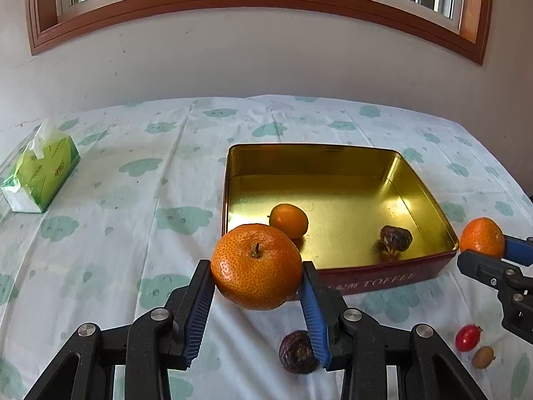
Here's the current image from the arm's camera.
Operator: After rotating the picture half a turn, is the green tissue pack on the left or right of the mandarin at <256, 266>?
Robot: right
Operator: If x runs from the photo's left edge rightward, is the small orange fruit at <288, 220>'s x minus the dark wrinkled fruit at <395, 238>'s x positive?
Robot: no
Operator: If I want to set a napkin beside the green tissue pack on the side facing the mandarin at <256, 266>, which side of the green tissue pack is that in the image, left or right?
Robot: right
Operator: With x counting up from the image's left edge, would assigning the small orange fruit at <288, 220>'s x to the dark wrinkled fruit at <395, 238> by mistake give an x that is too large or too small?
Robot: too small
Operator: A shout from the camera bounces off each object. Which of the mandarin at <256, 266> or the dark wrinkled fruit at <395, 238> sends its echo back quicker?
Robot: the mandarin
